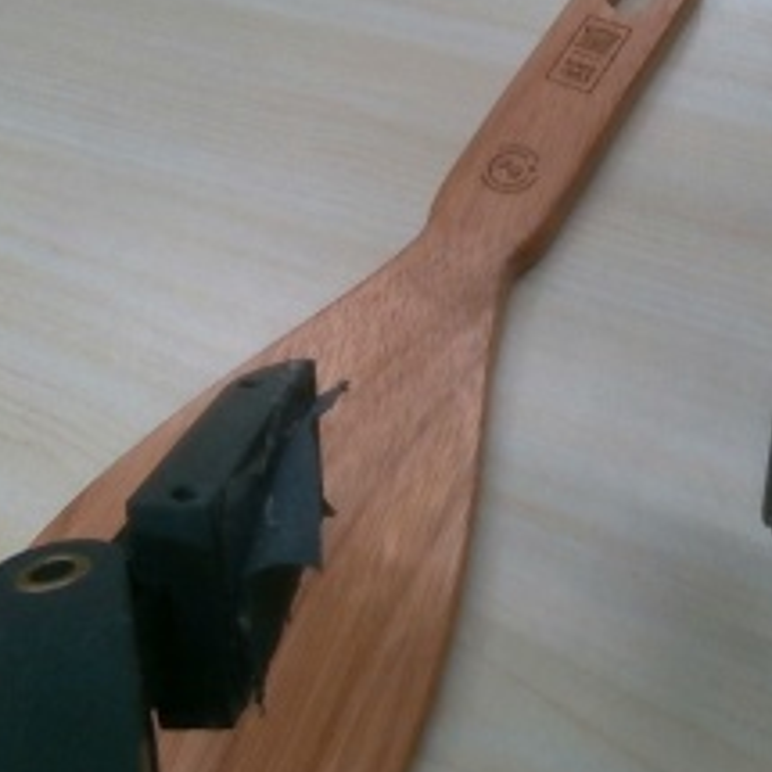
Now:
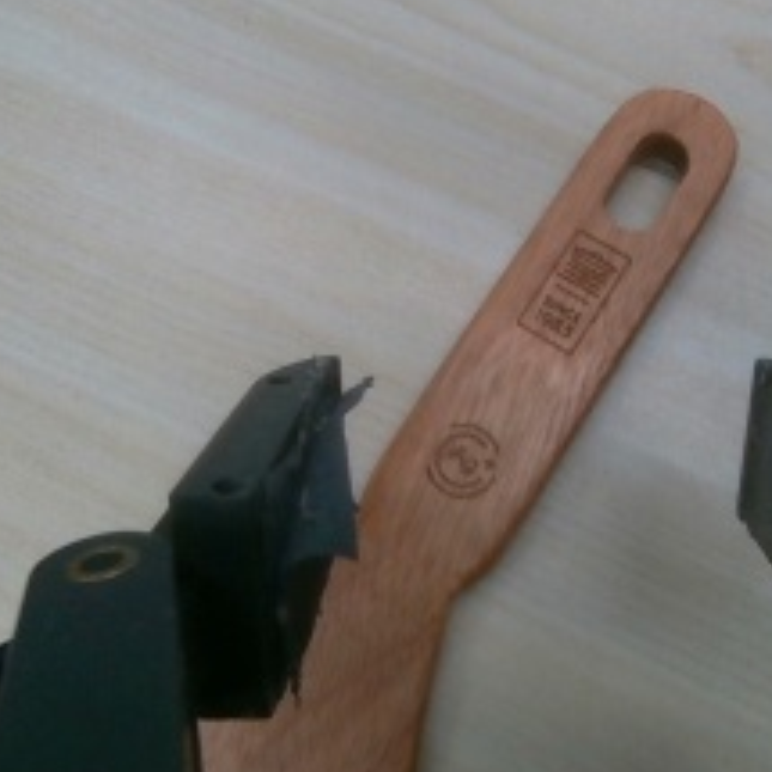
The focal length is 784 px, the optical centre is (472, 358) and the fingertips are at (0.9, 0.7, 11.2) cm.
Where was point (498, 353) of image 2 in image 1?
[533, 97]
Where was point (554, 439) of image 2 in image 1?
[582, 149]
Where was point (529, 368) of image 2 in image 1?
[557, 105]
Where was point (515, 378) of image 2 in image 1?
[547, 113]
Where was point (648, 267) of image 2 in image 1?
[645, 32]
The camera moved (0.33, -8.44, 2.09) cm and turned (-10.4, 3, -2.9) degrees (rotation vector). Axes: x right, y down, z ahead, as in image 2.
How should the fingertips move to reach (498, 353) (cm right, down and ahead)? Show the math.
Match in image 1: (533, 97)
Lens distortion: small
With the camera's turn undone = (533, 97) rotated by (10.4, -3, 2.9) degrees = (513, -69)
Disparity in y = -69 - 353 = -422 px
Pixels from centre = -69 - 358 = -427 px
Depth = (focal length * move down - pixels from centre * move ahead) / disparity = (784 * (-8.44) - (-427) * 2.09) / (-422) = (-6616.96 - (-892.43)) / (-422) = -5724.53 / (-422) = 13.6 cm
Right of the camera = (x - centre x) * depth / focal length = (498 - 472) * 13.6 / 784 = 0.5 cm
Down from the camera = (y - centre y) * depth / focal length = (353 - 358) * 13.6 / 784 = -0.1 cm
From the fingertips = (right, down, depth) - fingertips = (0.5, -0.1, 13.6) - (0.9, 0.7, 11.2) = (-0.4, -0.8, 2.4) cm
If I closed now, would that point be between the fingertips? no
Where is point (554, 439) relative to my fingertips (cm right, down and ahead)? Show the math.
Match in image 1: (582, 149)
Lens distortion: small
With the camera's turn undone = (582, 149) rotated by (10.4, -3, 2.9) degrees = (561, -6)
Disparity in y = -6 - 439 = -445 px
Pixels from centre = -6 - 358 = -364 px
Depth = (focal length * move down - pixels from centre * move ahead) / disparity = (784 * (-8.44) - (-364) * 2.09) / (-445) = (-6616.96 - (-760.76)) / (-445) = -5856.2 / (-445) = 13.2 cm
Right of the camera = (x - centre x) * depth / focal length = (554 - 472) * 13.2 / 784 = 1.4 cm
Down from the camera = (y - centre y) * depth / focal length = (439 - 358) * 13.2 / 784 = 1.4 cm
From the fingertips = (right, down, depth) - fingertips = (1.4, 1.4, 13.2) - (0.9, 0.7, 11.2) = (0.5, 0.7, 2.0) cm
If I closed now, would that point be between the fingertips? no
